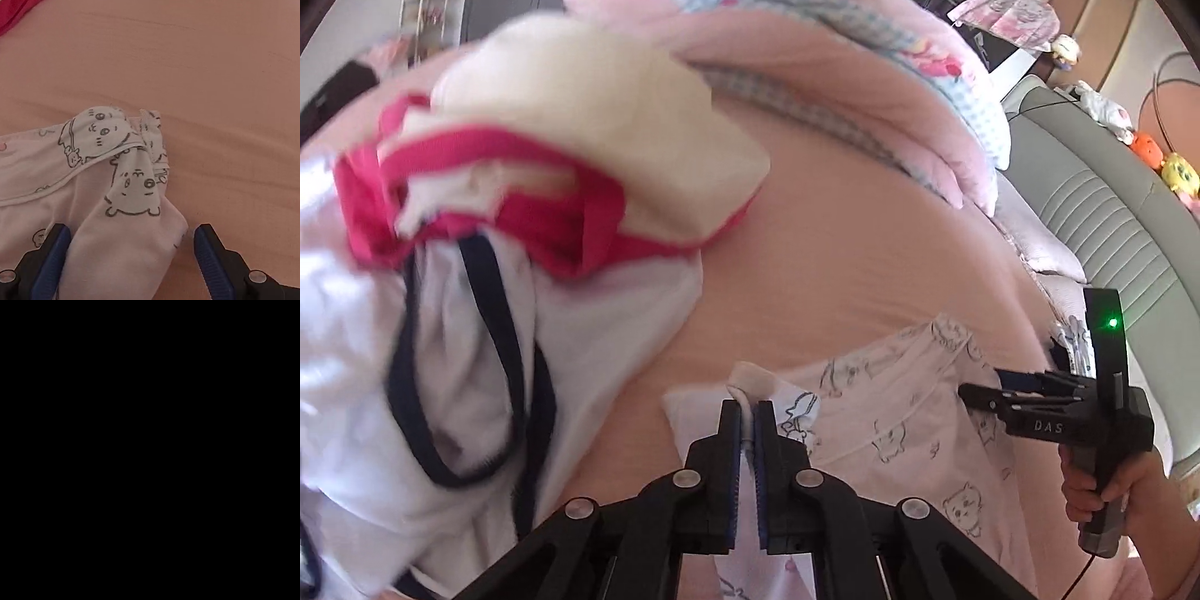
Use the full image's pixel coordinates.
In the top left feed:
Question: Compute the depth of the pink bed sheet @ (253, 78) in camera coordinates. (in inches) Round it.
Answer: 7 inches

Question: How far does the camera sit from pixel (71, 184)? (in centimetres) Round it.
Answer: 12 centimetres

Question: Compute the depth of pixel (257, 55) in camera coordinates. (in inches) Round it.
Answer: 8 inches

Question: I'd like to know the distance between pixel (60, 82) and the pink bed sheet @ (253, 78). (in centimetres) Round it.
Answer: 15 centimetres

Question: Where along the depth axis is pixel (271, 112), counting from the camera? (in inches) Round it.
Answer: 6 inches

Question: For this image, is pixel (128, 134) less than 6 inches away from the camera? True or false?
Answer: True

